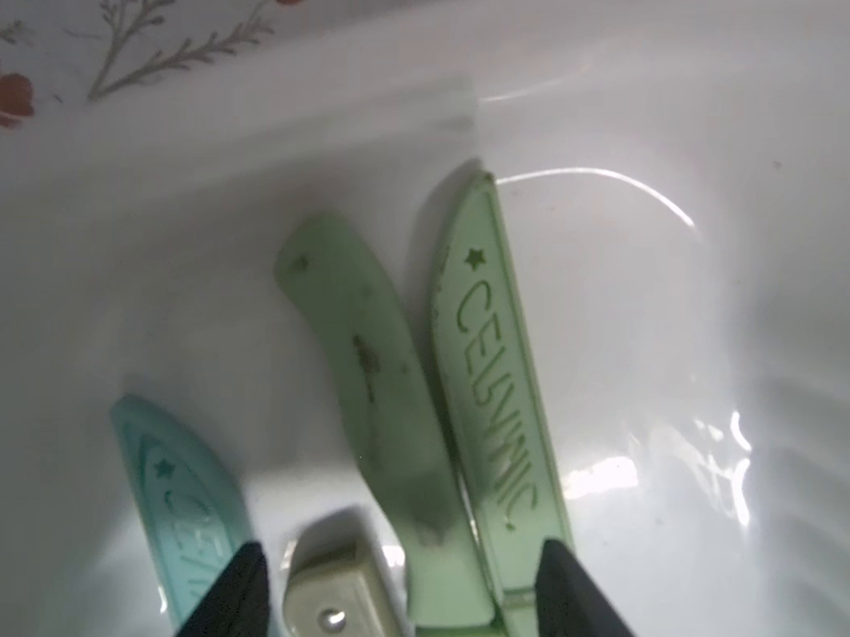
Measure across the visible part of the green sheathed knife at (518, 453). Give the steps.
Actual span ≈ 1.9 cm
Opposite edges: (461, 465), (552, 446)
Span in pixels = √((552 - 461)² + (465 - 446)²) = 93 px
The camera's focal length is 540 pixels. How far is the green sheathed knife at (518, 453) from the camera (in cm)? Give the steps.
Depth = focal length × actual span / span in pixels = 540 × 1.9 / 93 = 11.0 cm
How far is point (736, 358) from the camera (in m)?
0.11
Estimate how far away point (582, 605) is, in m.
0.08
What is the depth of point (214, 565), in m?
0.11
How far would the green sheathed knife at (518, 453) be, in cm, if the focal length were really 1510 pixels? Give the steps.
Depth = focal length × actual span / span in pixels = 1510 × 1.9 / 93 = 30.8 cm
